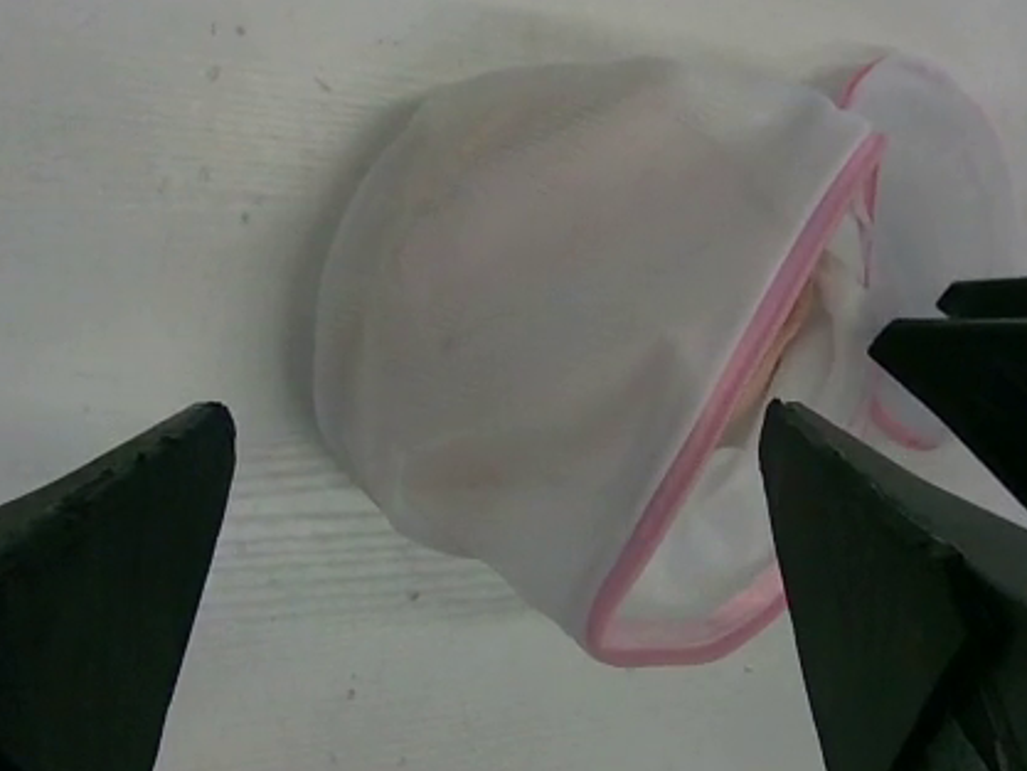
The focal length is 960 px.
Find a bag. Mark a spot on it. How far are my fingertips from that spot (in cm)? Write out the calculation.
Where the fingertips would meet: at (509, 410), depth ≈ 14.8 cm
Bag: at (592, 257), depth ≈ 24.2 cm
Ahead = object depth - fingertip depth = 24.2 - 14.8 = 9.4 cm
Right of the fingertips ≈ 1.6 cm
Down from the fingertips ≈ -2.3 cm
Straight-line distance = √(ahead² + right² + down²) = √(9.4² + 1.6² + (-2.3)²) = 9.8 cm
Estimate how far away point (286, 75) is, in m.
0.30
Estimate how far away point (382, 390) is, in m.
0.26
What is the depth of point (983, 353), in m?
0.27
